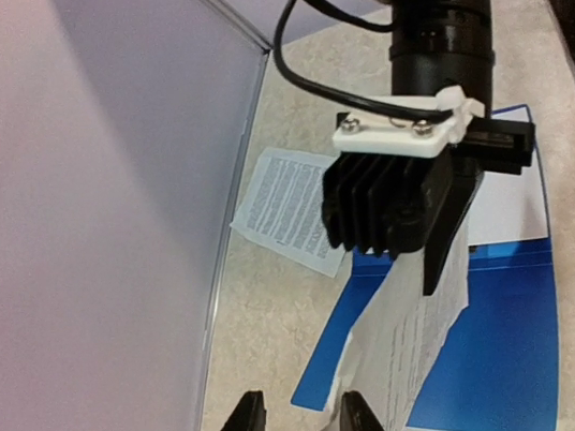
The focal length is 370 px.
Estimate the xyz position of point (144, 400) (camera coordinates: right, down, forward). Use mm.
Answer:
(-288, 366, 626)

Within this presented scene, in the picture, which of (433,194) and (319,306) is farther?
(319,306)

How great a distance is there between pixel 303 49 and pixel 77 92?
547 mm

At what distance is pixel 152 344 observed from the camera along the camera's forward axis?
0.663 metres

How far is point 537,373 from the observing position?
0.960ft

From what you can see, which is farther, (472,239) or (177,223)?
(177,223)

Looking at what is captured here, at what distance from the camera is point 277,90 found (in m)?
0.863

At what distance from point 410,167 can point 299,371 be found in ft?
1.827

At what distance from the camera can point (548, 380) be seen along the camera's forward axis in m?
0.280

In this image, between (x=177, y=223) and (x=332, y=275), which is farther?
(x=177, y=223)

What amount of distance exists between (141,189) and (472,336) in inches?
24.45

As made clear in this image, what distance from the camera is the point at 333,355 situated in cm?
45.7

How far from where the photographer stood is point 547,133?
44.3 cm

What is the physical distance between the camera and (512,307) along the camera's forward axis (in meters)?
0.377

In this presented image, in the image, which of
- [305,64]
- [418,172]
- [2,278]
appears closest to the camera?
[418,172]

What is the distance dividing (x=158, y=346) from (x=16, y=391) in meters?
0.300

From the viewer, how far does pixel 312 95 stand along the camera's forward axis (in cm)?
78.1

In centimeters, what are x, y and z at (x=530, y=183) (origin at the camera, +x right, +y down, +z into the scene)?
(34.5, -4.6, 43.9)

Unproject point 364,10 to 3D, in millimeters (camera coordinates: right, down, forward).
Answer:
(181, -497, 774)

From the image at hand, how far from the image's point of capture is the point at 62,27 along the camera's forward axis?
54.1 cm

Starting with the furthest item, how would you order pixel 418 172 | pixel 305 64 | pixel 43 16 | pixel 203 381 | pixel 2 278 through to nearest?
pixel 305 64 → pixel 203 381 → pixel 43 16 → pixel 2 278 → pixel 418 172

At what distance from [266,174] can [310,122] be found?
0.146 m

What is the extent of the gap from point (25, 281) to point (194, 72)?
1.905ft
